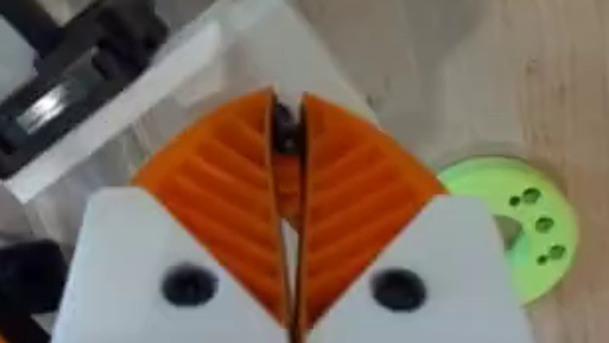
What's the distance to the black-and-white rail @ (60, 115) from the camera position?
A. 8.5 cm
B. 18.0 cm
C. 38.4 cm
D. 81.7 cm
B. 18.0 cm
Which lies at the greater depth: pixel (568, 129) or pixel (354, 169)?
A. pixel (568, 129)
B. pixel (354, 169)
A. pixel (568, 129)
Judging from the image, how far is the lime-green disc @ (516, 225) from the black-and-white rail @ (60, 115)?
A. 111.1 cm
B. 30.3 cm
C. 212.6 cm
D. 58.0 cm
B. 30.3 cm
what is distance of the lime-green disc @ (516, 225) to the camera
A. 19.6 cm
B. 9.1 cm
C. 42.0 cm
C. 42.0 cm
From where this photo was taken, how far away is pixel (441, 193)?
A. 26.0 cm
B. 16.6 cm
B. 16.6 cm
